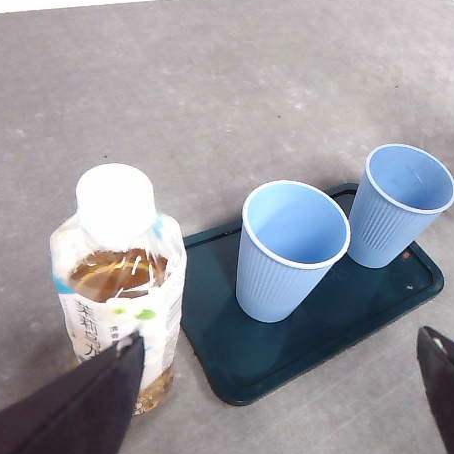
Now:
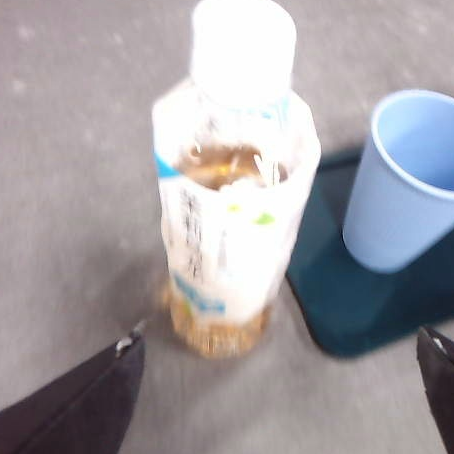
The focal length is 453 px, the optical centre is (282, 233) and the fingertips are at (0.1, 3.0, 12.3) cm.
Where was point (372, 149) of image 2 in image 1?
[245, 233]
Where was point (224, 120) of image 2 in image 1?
[106, 248]
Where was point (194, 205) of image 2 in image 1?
[88, 312]
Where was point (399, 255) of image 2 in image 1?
[281, 311]
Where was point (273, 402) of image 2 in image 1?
[179, 450]
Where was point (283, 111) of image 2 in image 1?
[155, 230]
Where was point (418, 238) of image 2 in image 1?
[294, 297]
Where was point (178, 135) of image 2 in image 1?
[70, 261]
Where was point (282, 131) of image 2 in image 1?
[155, 246]
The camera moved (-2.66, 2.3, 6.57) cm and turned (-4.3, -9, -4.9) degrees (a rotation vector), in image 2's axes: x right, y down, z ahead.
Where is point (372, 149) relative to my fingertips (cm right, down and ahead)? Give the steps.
In image 1: (245, 233)
Lens distortion: small
Without the rotation = (245, 233) rotated by (4.3, 9, 4.9) degrees = (318, 199)
Shift in x = 318 − 372 = -54 px
Pixels from centre = 318 − 282 = 36 px
Depth = (focal length × move right − pixels from centre × move ahead) ÷ shift = (453 × (-2.66) − 36 × 6.57) ÷ (-54) = (-1204.98 − 236.52) ÷ (-54) = -1441.5 ÷ (-54) = 26.7 cm
Right of the camera = (x − centre x) × depth ÷ focal length = (372 − 282) × 26.7 ÷ 453 = 5.3 cm
Down from the camera = (y − centre y) × depth ÷ focal length = (149 − 233) × 26.7 ÷ 453 = -5.0 cm
Offset = (right, down, depth) − fingertips = (5.3, -5.0, 26.7) − (0.1, 3.0, 12.3) = (5.2, -8.0, 14.4) cm
Between the fingers? no
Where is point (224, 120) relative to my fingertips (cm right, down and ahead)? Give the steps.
In image 1: (106, 248)
Lens distortion: small
Without the rotation = (106, 248) rotated by (4.3, 9, 4.9) degrees = (184, 203)
Shift in y = 203 − 120 = 83 px
Pixels from centre = 203 − 233 = -30 px
Depth = (focal length × move down − pixels from centre × move ahead) ÷ shift = (453 × 2.3 − (-30) × 6.57) ÷ 83 = (1041.9 − (-197.1)) ÷ 83 = 1239 ÷ 83 = 14.9 cm
Right of the camera = (x − centre x) × depth ÷ focal length = (224 − 282) × 14.9 ÷ 453 = -1.9 cm
Down from the camera = (y − centre y) × depth ÷ focal length = (120 − 233) × 14.9 ÷ 453 = -3.7 cm
Offset = (right, down, depth) − fingertips = (-1.9, -3.7, 14.9) − (0.1, 3.0, 12.3) = (-2.0, -6.7, 2.6) cm
Between the fingers? no
